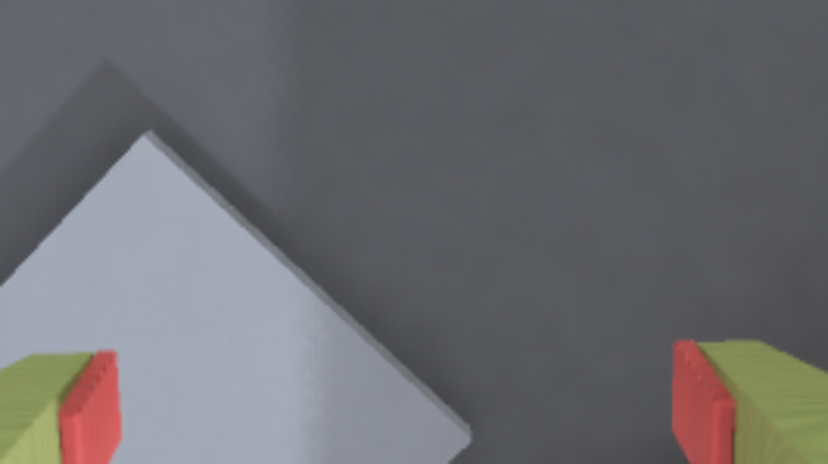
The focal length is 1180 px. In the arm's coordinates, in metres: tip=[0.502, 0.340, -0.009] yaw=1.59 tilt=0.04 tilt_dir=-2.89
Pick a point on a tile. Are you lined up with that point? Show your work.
Tile: at (213, 425)
Going straight down, the gripper lands at: (396, 219)
Error right in the image ≈ -0.036 m
Error up in the image ≈ -0.039 m
Image right, in the arm's axes = (cos(yaw), sin(yaw)) = (cos(1.59), sin(1.59)) = (-0.019, 1.000)
Image up, in the arm's axes = (-sin(yaw), cos(yaw)) = (-1.000, -0.019)
Move = error right * image right + error up * image up = -0.036 * (-0.019, 1.000) + (-0.039) * (-1.000, -0.019) = (0.040, -0.035) m
Goal = tip + move = (0.502, 0.340) + (0.040, -0.035) = (0.542, 0.305) m
Distance to move = sqrt(0.040^2 + (-0.035)^2) = 0.053 m
Lined up (within 0.02 m)? 0.053 >= 0.02, so no
